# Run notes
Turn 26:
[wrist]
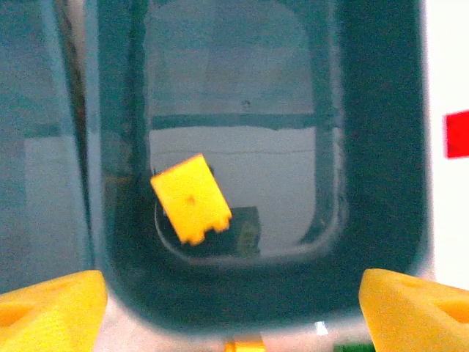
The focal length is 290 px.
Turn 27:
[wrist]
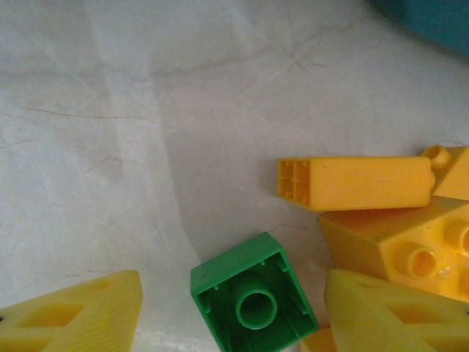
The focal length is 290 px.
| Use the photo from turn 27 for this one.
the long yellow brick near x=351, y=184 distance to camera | 82 millimeters |
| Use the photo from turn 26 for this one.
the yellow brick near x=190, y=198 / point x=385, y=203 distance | 115 millimeters |
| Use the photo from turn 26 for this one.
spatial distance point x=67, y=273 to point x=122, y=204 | 73 millimeters |
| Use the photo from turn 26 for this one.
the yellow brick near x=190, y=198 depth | 158 millimeters |
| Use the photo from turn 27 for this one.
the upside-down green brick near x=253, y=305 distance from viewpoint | 97 millimeters |
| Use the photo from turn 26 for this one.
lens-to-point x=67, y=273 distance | 178 millimeters |
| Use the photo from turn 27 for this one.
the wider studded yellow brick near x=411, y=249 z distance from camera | 77 millimeters |
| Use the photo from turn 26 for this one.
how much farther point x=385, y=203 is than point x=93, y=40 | 47 millimeters |
